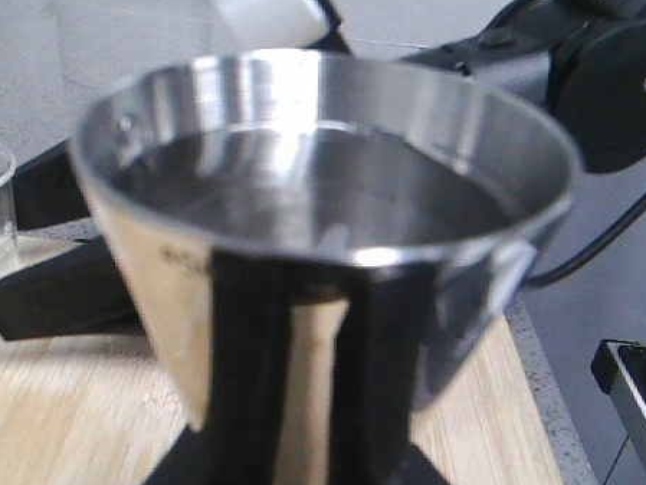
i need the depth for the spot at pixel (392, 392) 67 mm
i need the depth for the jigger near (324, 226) 102 mm
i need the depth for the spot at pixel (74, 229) 356 mm
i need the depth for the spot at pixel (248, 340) 61 mm
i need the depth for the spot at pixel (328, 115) 103 mm
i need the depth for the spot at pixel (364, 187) 102 mm
